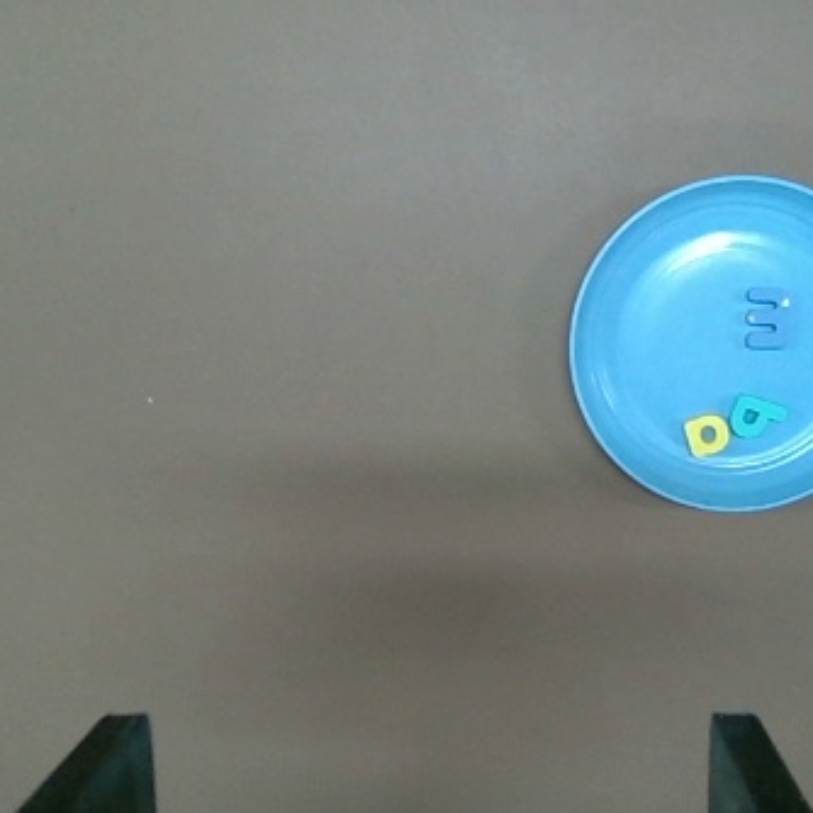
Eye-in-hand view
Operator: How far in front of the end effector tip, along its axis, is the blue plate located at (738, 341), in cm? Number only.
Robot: 41.0
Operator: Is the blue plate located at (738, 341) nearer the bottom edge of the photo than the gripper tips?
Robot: no
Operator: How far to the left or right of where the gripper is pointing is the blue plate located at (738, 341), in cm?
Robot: right: 15.7
